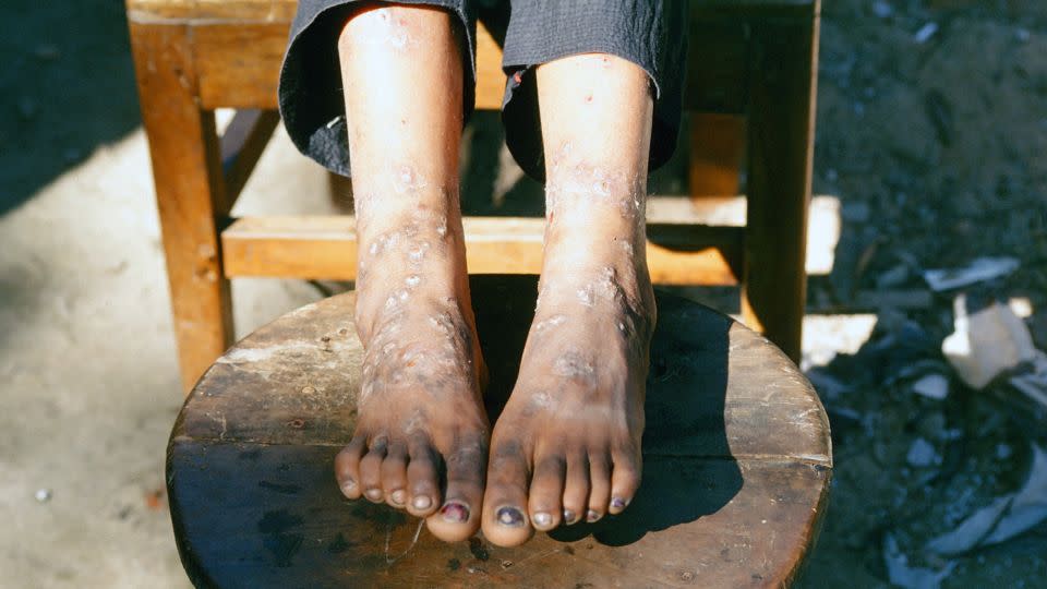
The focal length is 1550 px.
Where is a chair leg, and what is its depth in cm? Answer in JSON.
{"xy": [183, 192], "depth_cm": 132.6}
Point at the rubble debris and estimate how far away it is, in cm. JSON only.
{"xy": [986, 343], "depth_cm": 159.1}
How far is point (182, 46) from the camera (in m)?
1.271
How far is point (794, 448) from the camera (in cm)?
95.6
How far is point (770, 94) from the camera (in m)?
1.250
